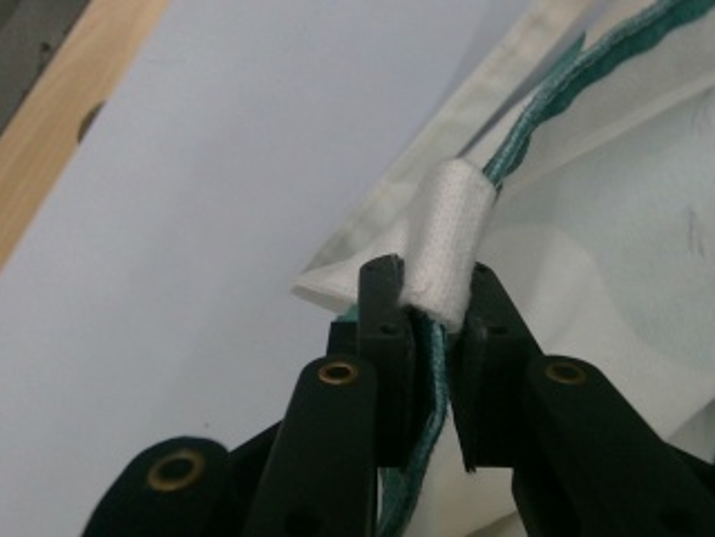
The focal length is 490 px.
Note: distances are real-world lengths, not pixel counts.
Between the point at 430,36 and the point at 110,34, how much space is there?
0.257m

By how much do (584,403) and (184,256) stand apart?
263 mm

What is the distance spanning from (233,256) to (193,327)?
0.046 meters

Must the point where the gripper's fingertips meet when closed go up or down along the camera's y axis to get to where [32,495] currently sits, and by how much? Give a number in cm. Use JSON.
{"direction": "down", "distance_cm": 11.6}

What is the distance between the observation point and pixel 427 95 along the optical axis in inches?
11.20

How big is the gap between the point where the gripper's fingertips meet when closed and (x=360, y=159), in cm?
18.2

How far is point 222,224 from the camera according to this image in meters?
0.289

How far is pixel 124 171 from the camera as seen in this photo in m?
0.316

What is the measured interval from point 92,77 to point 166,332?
228 mm

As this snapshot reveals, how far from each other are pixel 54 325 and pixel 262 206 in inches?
5.67

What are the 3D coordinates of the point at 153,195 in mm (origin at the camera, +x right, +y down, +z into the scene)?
(-127, -45, 306)

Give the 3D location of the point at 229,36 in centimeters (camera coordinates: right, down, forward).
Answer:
(-8.7, -15.7, 33.0)

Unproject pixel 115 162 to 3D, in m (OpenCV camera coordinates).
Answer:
(-0.158, -0.069, 0.319)

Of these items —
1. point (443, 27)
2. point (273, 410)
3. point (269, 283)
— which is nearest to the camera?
point (273, 410)

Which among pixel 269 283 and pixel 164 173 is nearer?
pixel 269 283

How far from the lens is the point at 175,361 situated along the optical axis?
0.887 ft

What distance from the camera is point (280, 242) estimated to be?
0.277 m

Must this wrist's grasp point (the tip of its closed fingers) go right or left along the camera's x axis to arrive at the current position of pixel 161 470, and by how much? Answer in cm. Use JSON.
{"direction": "left", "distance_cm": 3.5}

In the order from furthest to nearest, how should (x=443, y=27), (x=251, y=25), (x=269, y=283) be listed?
(x=251, y=25)
(x=443, y=27)
(x=269, y=283)

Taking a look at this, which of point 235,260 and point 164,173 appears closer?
point 235,260

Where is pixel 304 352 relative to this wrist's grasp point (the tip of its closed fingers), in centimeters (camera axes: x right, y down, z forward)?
(-4.0, 3.7, 14.3)

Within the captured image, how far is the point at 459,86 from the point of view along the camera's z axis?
0.281 meters

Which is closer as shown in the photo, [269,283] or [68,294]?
[269,283]

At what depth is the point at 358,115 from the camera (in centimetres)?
29.1

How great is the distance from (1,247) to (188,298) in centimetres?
17.1

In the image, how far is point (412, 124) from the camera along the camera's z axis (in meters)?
0.281

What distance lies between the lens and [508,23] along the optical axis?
0.931ft
